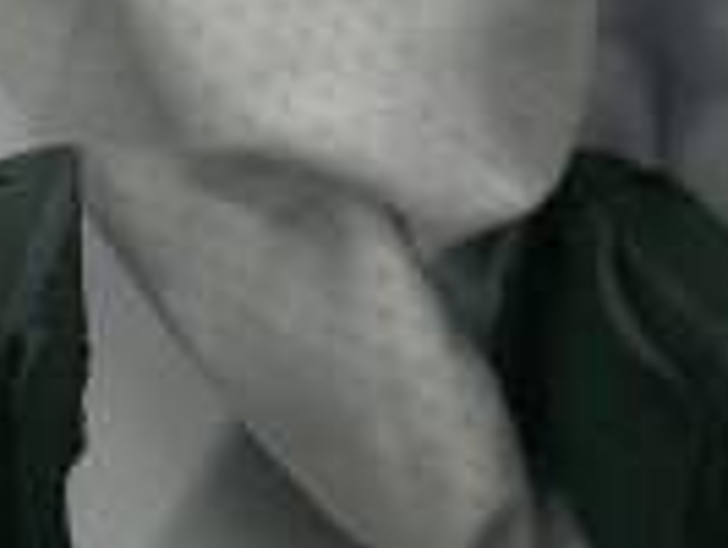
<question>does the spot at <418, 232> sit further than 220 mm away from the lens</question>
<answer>Nope</answer>
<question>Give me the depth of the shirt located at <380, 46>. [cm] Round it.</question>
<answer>Approximately 9 cm</answer>
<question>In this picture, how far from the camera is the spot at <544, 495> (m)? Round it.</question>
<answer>Approximately 0.10 m</answer>
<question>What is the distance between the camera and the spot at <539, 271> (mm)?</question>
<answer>Approximately 100 mm</answer>
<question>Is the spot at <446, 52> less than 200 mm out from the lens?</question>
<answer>Yep</answer>
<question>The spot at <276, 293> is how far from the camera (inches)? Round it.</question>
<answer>Approximately 4 in</answer>
